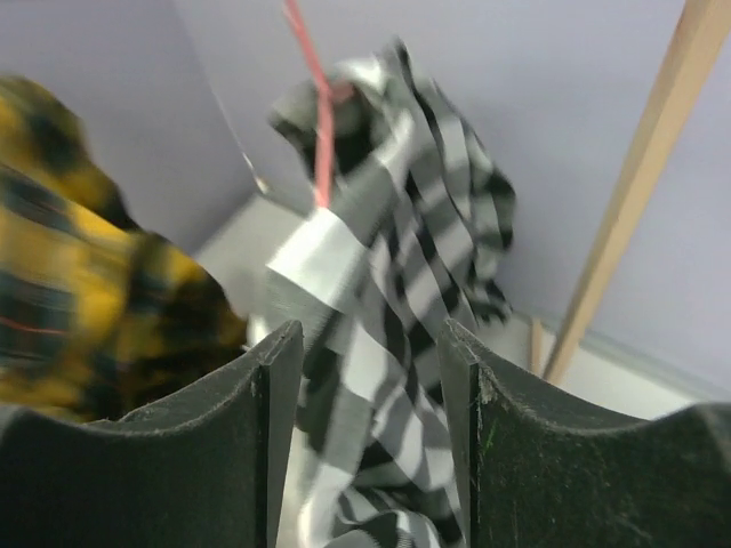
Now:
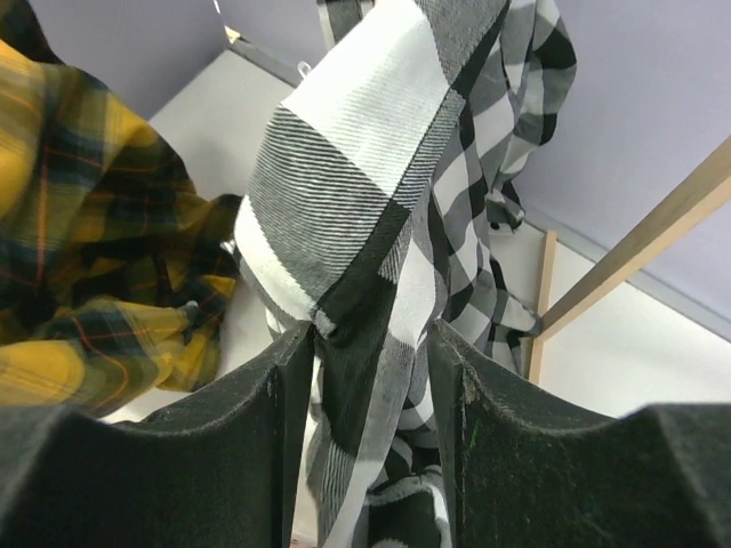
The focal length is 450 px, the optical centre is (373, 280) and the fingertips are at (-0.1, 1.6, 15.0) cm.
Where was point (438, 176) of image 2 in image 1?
[403, 286]
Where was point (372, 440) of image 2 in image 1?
[338, 454]
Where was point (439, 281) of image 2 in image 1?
[391, 358]
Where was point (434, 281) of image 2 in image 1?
[384, 358]
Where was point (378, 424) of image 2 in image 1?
[342, 445]
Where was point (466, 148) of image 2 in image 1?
[431, 263]
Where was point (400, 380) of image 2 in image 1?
[358, 421]
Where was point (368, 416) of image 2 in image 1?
[332, 438]
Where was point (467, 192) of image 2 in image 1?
[440, 295]
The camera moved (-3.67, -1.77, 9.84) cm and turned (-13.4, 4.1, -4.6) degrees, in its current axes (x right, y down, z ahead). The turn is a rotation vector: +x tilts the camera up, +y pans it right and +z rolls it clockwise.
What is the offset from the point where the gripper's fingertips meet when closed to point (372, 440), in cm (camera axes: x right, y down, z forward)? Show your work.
Same point in image 1: (338, 454)
Lens distortion: small
Without the rotation = (338, 454) rotated by (13.4, -4.1, 4.6) degrees = (299, 338)
Parallax in y = 338 - 440 = -102 px
Pixels from centre = 338 - 280 = 58 px
Depth = (focal length * move down - pixels from centre * move ahead) / parallax = (450 * (-1.77) - 58 * 9.84) / (-102) = (-796.5 - 570.72) / (-102) = -1367.22 / (-102) = 13.4 cm
Right of the camera = (x - centre x) * depth / focal length = (372 - 373) * 13.4 / 450 = 0.0 cm
Down from the camera = (y - centre y) * depth / focal length = (440 - 280) * 13.4 / 450 = 4.8 cm
Offset = (right, down, depth) - fingertips = (0.0, 4.8, 13.4) - (-0.1, 1.6, 15.0) = (0.1, 3.2, -1.6) cm
Would closing now pinch that exact spot? maybe
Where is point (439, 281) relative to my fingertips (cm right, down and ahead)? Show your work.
Same point in image 1: (391, 358)
Lens distortion: small
Without the rotation = (391, 358) rotated by (13.4, -4.1, 4.6) degrees = (357, 252)
Parallax in x = 357 - 439 = -82 px
Pixels from centre = 357 - 373 = -16 px
Depth = (focal length * move right - pixels from centre * move ahead) / parallax = (450 * (-3.67) - (-16) * 9.84) / (-82) = (-1651.5 - (-157.44)) / (-82) = -1494.06 / (-82) = 18.2 cm
Right of the camera = (x - centre x) * depth / focal length = (439 - 373) * 18.2 / 450 = 2.7 cm
Down from the camera = (y - centre y) * depth / focal length = (281 - 280) * 18.2 / 450 = 0.0 cm
Offset = (right, down, depth) - fingertips = (2.7, 0.0, 18.2) - (-0.1, 1.6, 15.0) = (2.8, -1.6, 3.2) cm
Would closing now pinch that exact spot? no
